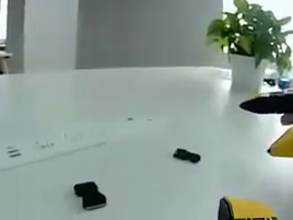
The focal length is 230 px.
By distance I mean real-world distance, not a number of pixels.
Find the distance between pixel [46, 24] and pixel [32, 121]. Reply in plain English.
Estimated: 2.35 m.

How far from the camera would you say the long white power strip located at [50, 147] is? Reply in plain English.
About 0.26 m.

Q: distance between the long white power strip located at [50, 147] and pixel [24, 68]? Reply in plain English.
My estimate is 2.31 m.

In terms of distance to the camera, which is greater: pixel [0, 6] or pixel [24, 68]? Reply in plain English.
It's pixel [0, 6].

